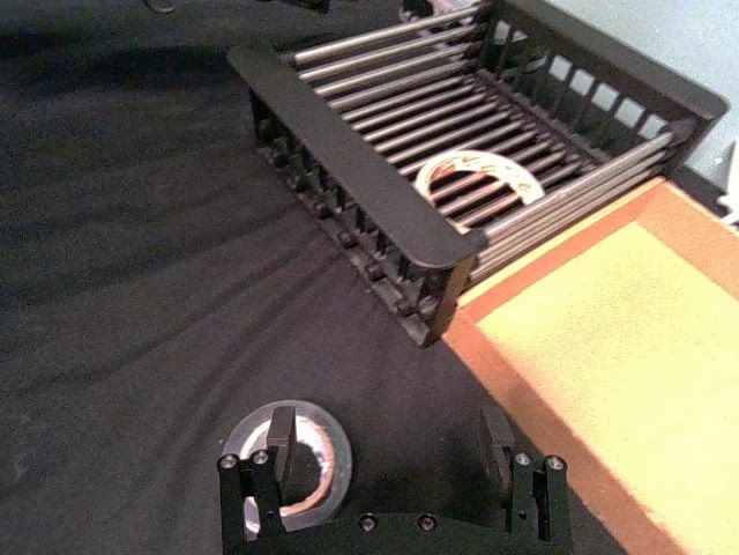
Prompt: Do you have the silver tape in sight?
Response: Yes

